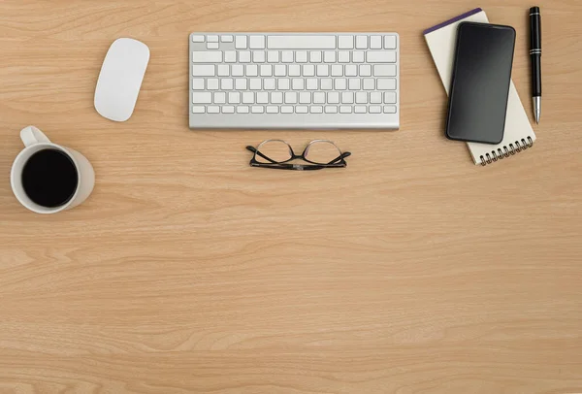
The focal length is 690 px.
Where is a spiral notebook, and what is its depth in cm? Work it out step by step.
Pixel: (515, 107)
Edge pixels: (441, 23), (515, 151)
Size in pixels = √((515 - 441)² + (151 - 23)²) = 148 px
Real size ≈ 19.6 cm
Distance = focal length × real size / size in pixels = 690 × 19.6 / 148 = 91.4 cm
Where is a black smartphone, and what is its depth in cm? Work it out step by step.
Pixel: (480, 82)
Edge pixels: (473, 142), (487, 23)
Size in pixels = √((487 - 473)² + (142 - 23)²) = 120 px
Real size ≈ 15.6 cm
Distance = focal length × real size / size in pixels = 690 × 15.6 / 120 = 89.7 cm
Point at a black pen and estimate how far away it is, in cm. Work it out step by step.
Pixel: (535, 58)
Edge pixels: (534, 7), (537, 122)
Size in pixels = √((537 - 534)² + (122 - 7)²) = 115 px
Real size ≈ 15.2 cm
Distance = focal length × real size / size in pixels = 690 × 15.2 / 115 = 91.2 cm
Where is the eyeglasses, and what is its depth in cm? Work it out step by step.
Pixel: (287, 154)
Edge pixels: (246, 147), (350, 154)
Size in pixels = √((350 - 246)² + (154 - 147)²) = 104 px
Real size ≈ 13.8 cm
Distance = focal length × real size / size in pixels = 690 × 13.8 / 104 = 91.6 cm
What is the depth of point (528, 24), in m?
0.92
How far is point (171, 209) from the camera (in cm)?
90.5
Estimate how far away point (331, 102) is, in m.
0.90
